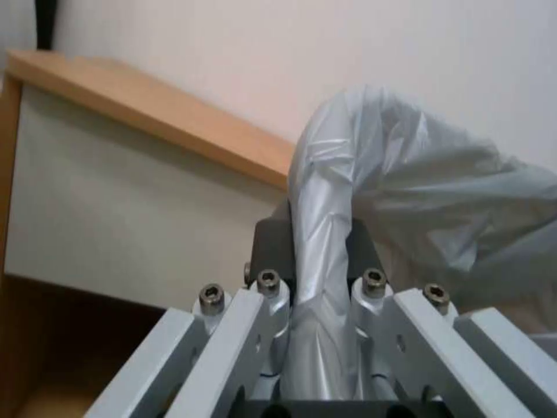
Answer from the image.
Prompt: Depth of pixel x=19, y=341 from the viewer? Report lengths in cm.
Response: 35 centimetres

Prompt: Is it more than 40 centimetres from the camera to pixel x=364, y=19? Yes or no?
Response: yes

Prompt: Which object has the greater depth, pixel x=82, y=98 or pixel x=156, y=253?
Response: pixel x=156, y=253

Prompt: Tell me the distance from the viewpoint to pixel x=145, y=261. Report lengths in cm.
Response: 30 centimetres

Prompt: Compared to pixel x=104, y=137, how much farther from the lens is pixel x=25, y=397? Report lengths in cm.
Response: 14 centimetres

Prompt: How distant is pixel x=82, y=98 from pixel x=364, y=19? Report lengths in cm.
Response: 58 centimetres

